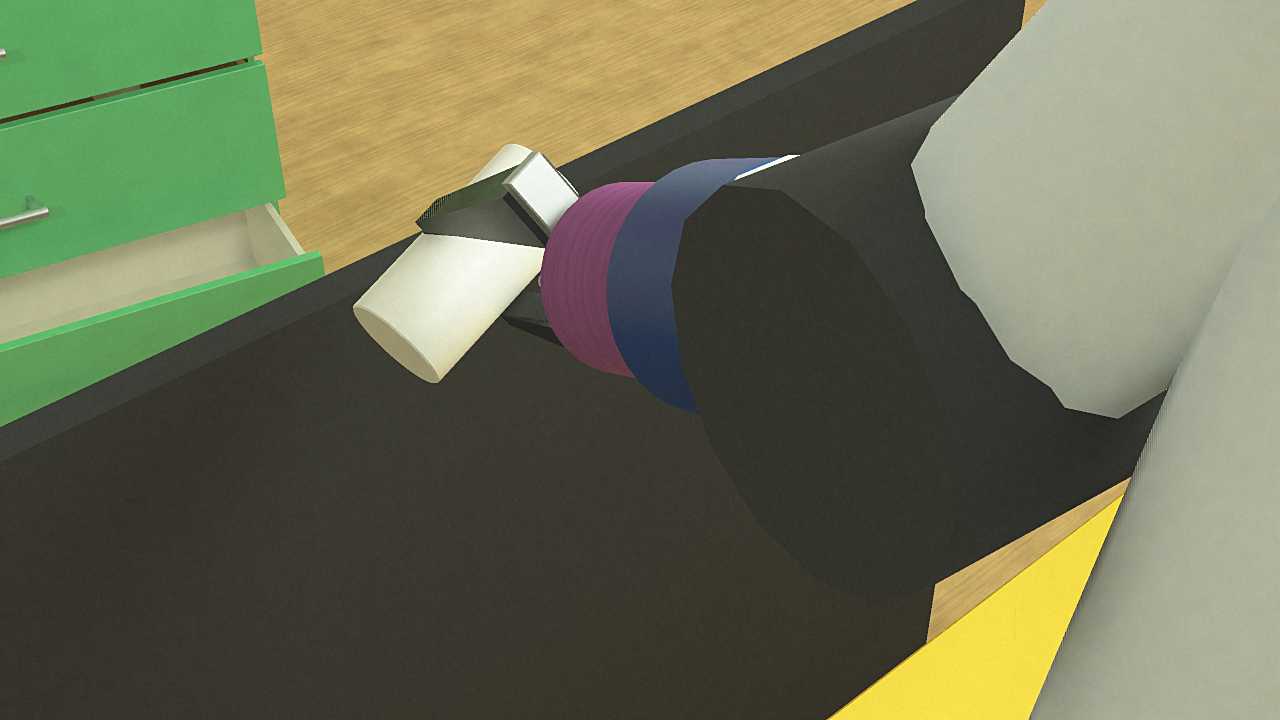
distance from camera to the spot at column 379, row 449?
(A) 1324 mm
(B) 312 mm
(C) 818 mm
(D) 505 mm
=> (C)
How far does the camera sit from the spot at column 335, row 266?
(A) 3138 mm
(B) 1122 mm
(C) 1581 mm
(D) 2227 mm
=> (D)
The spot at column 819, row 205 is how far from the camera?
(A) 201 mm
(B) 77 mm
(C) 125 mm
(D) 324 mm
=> (D)
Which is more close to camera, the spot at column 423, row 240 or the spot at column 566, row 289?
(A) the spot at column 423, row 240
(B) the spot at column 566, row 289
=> (B)
